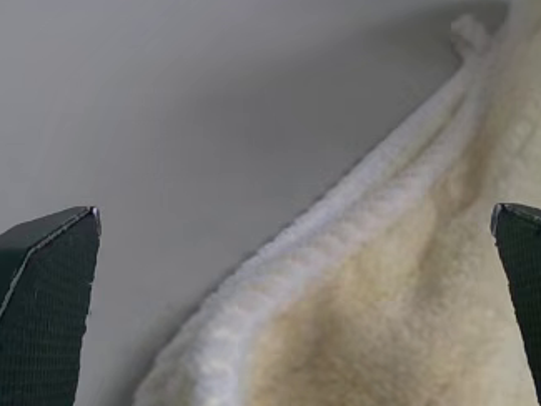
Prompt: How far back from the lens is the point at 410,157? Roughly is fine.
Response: 19 cm

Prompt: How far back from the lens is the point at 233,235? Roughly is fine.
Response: 16 cm

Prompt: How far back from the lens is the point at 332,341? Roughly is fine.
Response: 13 cm

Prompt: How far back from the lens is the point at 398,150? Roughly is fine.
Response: 19 cm

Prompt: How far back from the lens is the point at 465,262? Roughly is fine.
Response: 15 cm

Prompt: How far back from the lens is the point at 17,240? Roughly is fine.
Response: 8 cm

